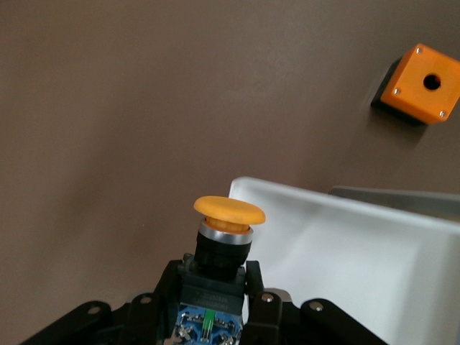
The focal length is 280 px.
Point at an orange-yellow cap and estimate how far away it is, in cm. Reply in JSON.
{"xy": [227, 215], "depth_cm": 14.0}
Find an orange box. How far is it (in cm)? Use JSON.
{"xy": [420, 83], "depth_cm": 34.9}
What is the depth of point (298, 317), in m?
0.11
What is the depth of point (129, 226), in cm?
44.0
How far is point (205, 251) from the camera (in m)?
0.14
